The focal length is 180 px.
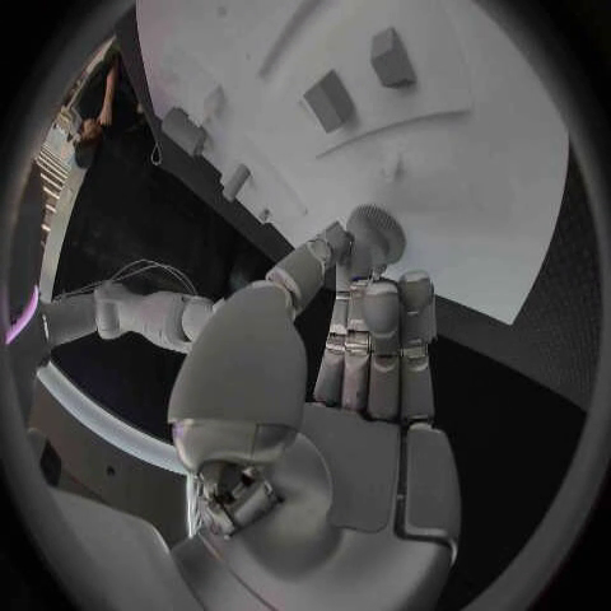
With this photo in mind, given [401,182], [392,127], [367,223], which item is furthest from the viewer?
[367,223]

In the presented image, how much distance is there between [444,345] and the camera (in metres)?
0.239

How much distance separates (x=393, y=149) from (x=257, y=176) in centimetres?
15.4

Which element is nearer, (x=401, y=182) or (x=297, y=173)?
(x=401, y=182)

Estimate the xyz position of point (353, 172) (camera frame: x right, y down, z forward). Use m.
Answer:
(0.035, -0.082, 0.116)

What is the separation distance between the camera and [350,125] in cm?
7.8

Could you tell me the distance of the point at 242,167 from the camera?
168 mm

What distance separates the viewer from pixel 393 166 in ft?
0.268

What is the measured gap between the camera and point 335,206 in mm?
166

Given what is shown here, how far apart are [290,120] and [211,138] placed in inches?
5.80

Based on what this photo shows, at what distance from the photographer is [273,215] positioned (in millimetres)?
255

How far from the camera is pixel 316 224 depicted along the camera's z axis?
8.78 inches

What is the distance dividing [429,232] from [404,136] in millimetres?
68

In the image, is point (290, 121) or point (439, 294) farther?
point (439, 294)

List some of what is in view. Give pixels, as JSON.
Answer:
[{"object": "board", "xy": [483, 154]}]

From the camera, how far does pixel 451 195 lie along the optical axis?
77 millimetres

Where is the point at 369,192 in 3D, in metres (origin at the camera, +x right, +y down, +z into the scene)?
(0.050, -0.073, 0.124)
